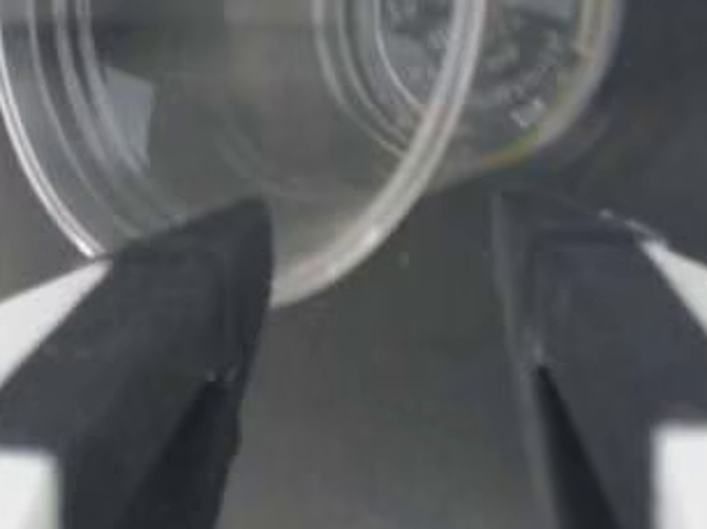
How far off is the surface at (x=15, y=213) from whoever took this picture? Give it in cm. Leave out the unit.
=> 32.5
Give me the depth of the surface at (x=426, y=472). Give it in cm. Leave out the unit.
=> 25.9
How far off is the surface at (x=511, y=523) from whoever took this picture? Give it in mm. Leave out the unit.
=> 248
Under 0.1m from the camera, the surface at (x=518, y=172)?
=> no
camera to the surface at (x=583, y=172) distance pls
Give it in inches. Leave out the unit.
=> 9.3
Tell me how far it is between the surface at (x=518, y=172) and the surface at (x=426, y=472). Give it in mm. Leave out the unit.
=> 56
